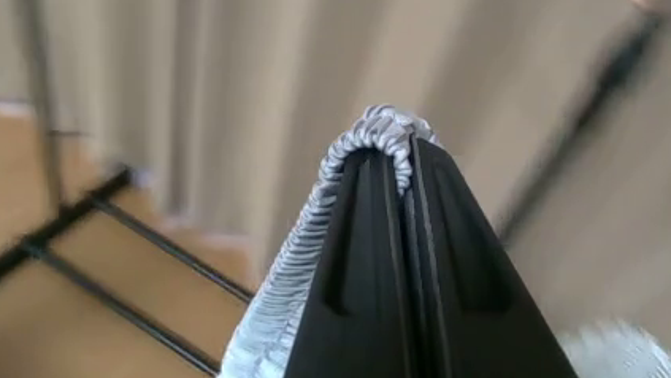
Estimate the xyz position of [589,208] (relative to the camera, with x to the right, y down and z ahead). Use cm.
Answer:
(37.8, 3.0, 75.2)

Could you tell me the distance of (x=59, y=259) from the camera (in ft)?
3.268

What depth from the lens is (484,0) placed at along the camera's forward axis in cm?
67.5

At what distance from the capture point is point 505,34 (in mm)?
681

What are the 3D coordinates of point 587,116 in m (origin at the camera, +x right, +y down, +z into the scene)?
(0.341, -0.097, 0.680)

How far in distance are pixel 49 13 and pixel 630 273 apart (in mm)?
1097

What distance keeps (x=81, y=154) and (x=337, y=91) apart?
0.673m

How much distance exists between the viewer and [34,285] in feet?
3.179

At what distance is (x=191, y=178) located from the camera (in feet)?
3.690

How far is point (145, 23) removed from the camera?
86.0cm

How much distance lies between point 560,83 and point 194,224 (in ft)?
2.583

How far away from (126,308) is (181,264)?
14.5 cm

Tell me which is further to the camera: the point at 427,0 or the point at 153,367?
the point at 153,367

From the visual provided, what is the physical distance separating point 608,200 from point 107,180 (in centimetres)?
96.8

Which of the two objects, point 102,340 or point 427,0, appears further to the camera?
point 102,340

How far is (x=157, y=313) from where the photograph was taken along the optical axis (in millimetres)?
990

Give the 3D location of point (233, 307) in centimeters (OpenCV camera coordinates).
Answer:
(-19.7, 23.1, 103.1)

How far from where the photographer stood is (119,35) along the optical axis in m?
0.893

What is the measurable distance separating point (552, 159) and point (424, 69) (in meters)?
0.232

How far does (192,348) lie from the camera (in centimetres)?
93.6

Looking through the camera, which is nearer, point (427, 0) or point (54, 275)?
point (427, 0)
